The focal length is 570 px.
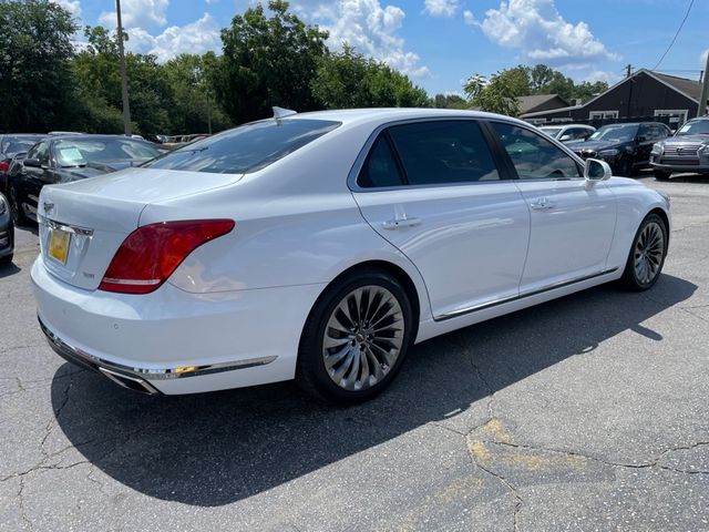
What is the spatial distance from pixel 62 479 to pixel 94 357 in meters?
0.56

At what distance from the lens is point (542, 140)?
4422 millimetres

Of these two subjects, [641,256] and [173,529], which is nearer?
[173,529]

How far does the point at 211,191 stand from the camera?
8.97 feet

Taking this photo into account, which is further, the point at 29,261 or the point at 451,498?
the point at 29,261

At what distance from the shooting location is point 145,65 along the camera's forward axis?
60.3m

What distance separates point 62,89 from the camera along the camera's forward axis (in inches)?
1239

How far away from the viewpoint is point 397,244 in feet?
10.5

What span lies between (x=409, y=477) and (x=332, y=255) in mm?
1126

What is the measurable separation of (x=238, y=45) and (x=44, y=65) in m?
20.8

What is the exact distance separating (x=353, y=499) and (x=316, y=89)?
42690mm

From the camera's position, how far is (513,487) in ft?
8.35

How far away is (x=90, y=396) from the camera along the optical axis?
11.1ft

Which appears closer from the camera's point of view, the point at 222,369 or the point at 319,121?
the point at 222,369

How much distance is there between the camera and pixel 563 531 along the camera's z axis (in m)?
2.28

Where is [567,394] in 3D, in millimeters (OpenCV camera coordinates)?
(1268, 761, 3385)

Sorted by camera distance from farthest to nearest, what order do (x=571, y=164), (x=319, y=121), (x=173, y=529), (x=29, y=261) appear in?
(x=29, y=261), (x=571, y=164), (x=319, y=121), (x=173, y=529)

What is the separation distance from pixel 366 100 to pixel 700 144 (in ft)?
89.1

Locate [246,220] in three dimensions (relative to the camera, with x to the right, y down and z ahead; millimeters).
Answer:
(-509, -217, 2686)

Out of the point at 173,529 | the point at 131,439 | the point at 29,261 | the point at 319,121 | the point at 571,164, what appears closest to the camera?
the point at 173,529

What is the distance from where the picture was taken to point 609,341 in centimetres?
417

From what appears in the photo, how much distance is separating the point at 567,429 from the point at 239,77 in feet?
163

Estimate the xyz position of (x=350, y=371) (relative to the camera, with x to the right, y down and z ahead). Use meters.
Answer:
(-0.02, 0.59, 3.16)
